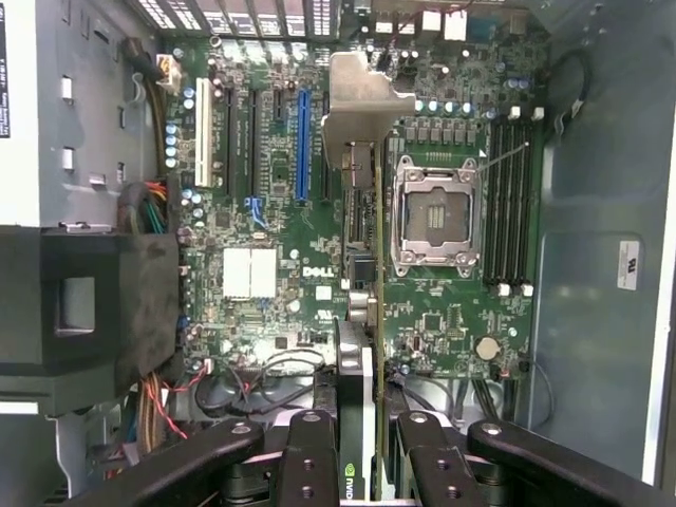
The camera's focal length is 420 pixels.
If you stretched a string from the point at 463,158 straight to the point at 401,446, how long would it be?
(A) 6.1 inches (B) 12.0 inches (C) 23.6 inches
(B) 12.0 inches
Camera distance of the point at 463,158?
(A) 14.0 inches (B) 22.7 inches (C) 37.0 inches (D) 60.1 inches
(A) 14.0 inches
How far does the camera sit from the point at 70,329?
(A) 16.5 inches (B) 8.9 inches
(B) 8.9 inches
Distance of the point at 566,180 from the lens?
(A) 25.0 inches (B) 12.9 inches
(B) 12.9 inches
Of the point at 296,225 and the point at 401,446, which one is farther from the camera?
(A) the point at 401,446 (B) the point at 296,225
(B) the point at 296,225
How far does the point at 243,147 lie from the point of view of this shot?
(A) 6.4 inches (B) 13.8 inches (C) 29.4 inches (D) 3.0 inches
(B) 13.8 inches
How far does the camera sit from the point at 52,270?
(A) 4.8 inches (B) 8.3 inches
(B) 8.3 inches
